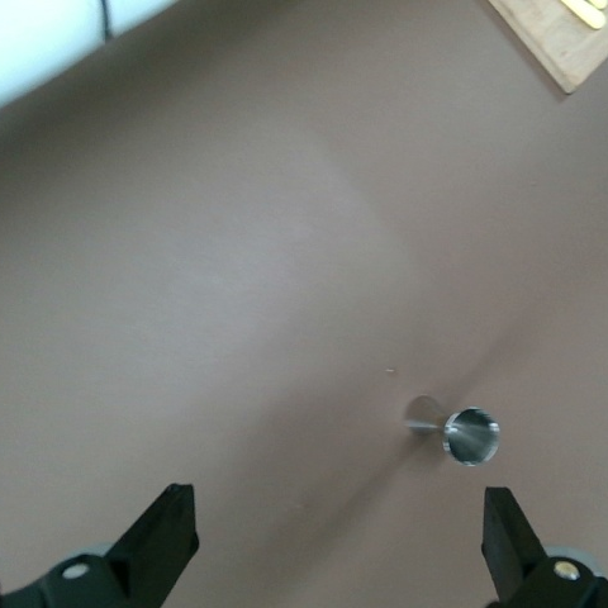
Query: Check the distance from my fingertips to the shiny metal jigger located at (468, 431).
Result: roughly 270 mm
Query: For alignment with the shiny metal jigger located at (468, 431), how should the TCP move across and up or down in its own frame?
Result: right by 91 mm, then down by 63 mm
